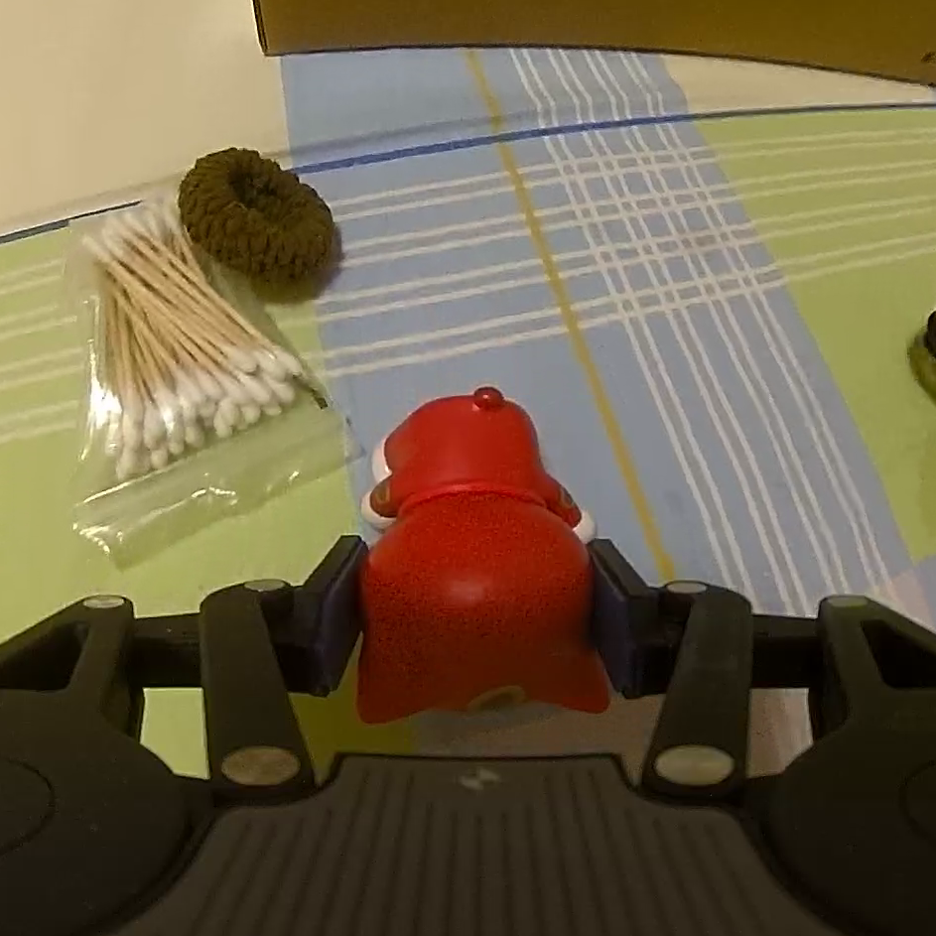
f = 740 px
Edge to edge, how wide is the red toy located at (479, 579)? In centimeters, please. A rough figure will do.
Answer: 4 cm
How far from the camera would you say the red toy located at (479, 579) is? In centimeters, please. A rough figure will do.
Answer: 12 cm
